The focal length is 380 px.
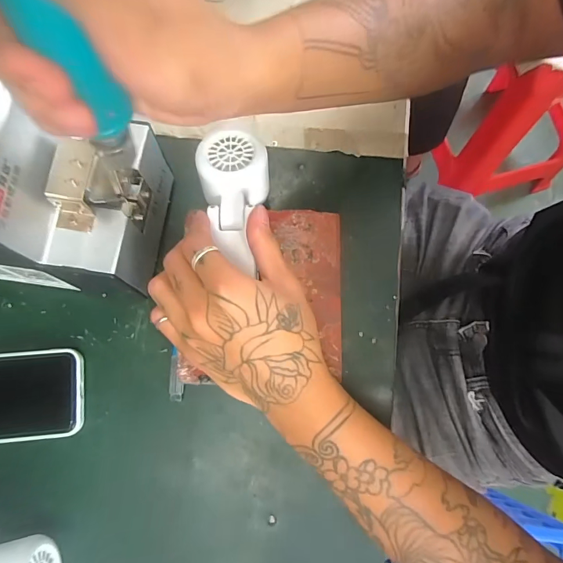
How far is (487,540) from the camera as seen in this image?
0.23 metres

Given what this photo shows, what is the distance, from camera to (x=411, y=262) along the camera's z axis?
516mm

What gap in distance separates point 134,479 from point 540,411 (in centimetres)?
36.6

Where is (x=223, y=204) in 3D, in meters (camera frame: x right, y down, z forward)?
(-0.046, -0.060, 0.308)

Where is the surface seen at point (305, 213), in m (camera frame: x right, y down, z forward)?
(0.019, -0.056, 0.327)

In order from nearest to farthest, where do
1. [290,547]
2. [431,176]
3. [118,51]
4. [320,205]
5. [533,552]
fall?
[118,51] < [533,552] < [290,547] < [320,205] < [431,176]

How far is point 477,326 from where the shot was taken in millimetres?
425

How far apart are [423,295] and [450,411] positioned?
146mm

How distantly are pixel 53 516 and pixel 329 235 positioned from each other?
328 mm

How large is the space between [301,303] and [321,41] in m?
0.16

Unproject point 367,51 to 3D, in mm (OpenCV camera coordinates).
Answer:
(53, -142, 250)

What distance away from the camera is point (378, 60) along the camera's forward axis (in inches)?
10.21

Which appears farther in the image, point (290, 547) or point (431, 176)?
point (431, 176)

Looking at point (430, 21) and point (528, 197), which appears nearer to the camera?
point (430, 21)

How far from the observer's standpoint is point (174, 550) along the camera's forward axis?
302 mm

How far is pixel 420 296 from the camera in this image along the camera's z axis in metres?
0.49

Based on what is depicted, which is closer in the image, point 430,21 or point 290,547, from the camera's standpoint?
point 430,21

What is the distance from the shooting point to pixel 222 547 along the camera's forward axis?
0.988 feet

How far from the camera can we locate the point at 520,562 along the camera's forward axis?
0.23m

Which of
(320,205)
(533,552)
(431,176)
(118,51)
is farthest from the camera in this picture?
(431,176)

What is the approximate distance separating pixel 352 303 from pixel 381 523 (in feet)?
0.58

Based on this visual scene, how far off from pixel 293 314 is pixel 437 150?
95.8cm

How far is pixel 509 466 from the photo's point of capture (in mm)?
431
